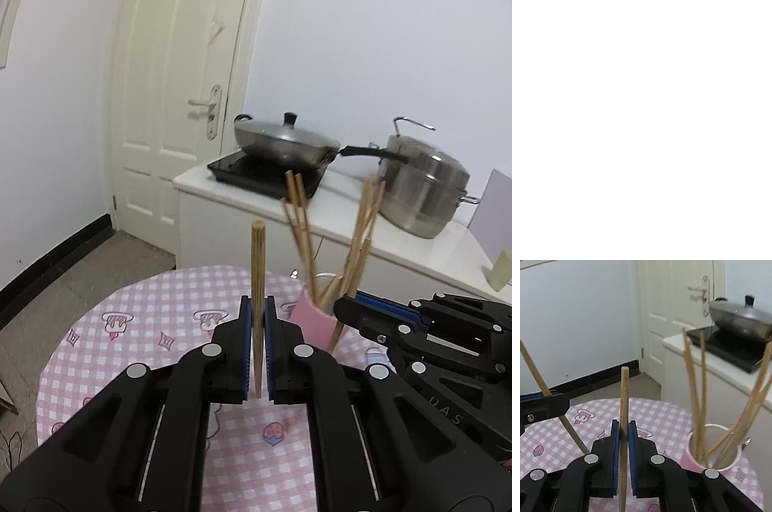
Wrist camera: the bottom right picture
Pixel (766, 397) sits 351 mm from the camera.
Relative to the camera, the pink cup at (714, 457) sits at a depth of 248 mm.
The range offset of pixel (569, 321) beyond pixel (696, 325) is 277 mm.
